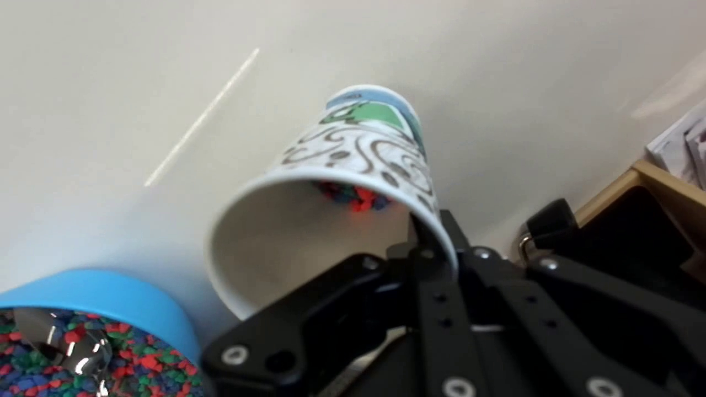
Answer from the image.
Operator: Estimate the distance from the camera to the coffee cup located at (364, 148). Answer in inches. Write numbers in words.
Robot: Six inches.
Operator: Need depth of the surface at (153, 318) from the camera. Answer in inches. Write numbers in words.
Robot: Nine inches.
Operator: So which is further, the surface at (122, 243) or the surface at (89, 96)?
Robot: The surface at (122, 243).
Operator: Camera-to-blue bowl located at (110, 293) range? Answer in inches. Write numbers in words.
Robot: Nine inches.
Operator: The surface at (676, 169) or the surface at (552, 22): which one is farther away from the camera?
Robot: The surface at (676, 169).
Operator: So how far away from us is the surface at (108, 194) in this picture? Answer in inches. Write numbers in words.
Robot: Ten inches.
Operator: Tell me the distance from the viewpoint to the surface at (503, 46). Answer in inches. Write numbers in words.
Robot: Nine inches.
